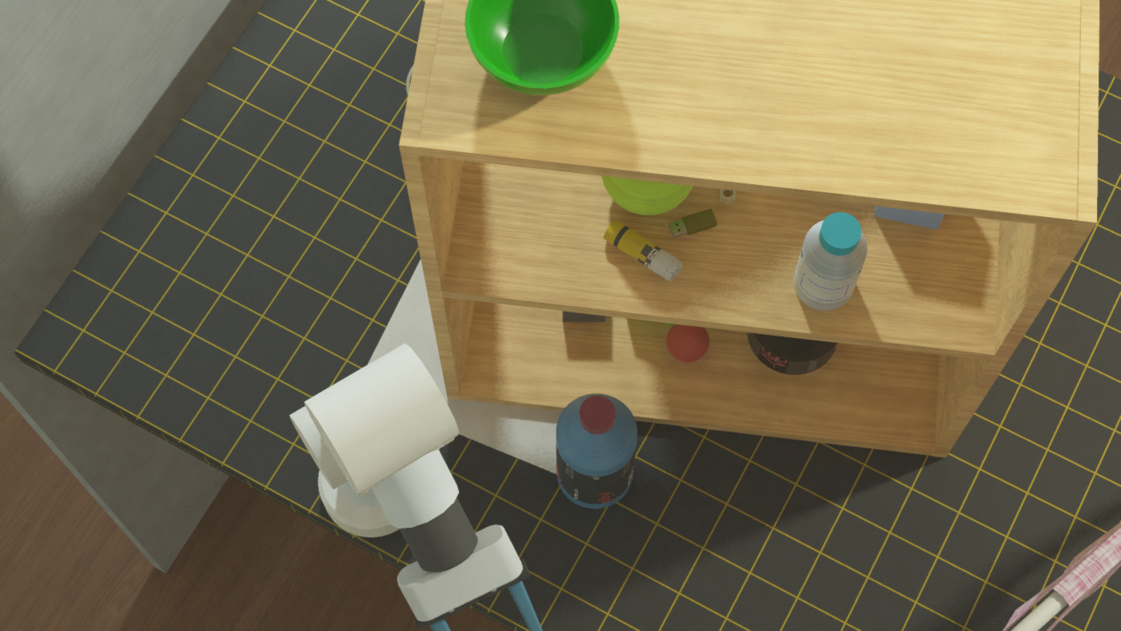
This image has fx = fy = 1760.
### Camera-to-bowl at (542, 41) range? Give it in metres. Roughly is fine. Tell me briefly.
Roughly 1.2m.

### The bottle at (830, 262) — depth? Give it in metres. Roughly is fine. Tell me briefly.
Approximately 1.3m.

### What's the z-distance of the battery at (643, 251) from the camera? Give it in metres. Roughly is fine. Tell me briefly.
Roughly 1.4m from the viewpoint.

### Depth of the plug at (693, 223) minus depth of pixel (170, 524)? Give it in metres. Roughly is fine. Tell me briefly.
Looks like -1.0m.

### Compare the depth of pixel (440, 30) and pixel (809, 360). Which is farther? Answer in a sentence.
That's pixel (809, 360).

